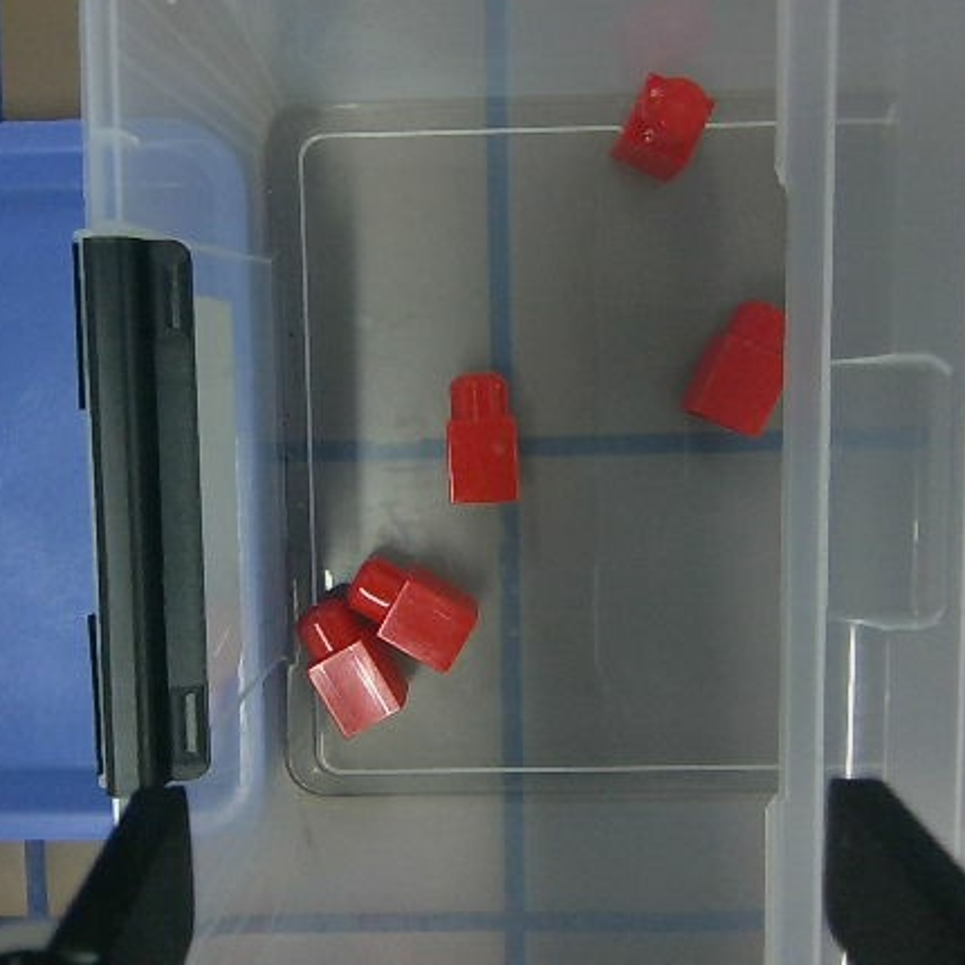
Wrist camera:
Lengthwise, the blocks comes in at around 59 mm.
One of the blocks is approximately 30 mm in width.
